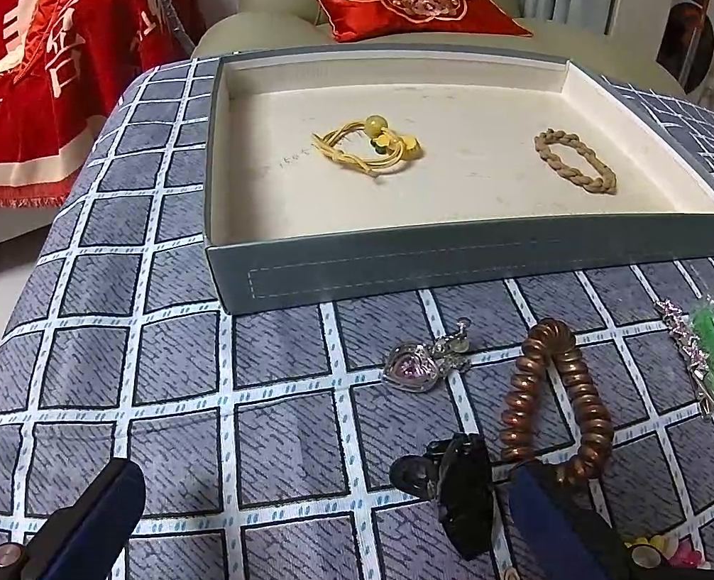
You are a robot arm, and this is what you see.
<question>Is pixel x=565, y=191 farther from the camera than pixel x=391, y=366?
[A] No
[B] Yes</question>
<answer>[B]</answer>
<question>What's the depth to pixel x=280, y=200?
[A] 20.4 cm
[B] 10.2 cm</question>
<answer>[A]</answer>
<question>Relative to the camera, is pixel x=423, y=468 farther off than pixel x=135, y=256?
[A] No
[B] Yes</question>
<answer>[A]</answer>
<question>Find the difference in distance from the camera, pixel x=495, y=307 versus pixel x=508, y=469.
[A] 4.5 cm
[B] 1.3 cm
[C] 2.4 cm</question>
<answer>[A]</answer>
<question>What's the length of the vector from pixel x=423, y=468 to pixel x=495, y=307?
[A] 5.1 cm
[B] 7.9 cm
[C] 12.2 cm</question>
<answer>[B]</answer>
<question>For the log: distance between pixel x=135, y=256 and pixel x=565, y=191?
[A] 43.6 cm
[B] 22.7 cm
[C] 83.9 cm</question>
<answer>[B]</answer>
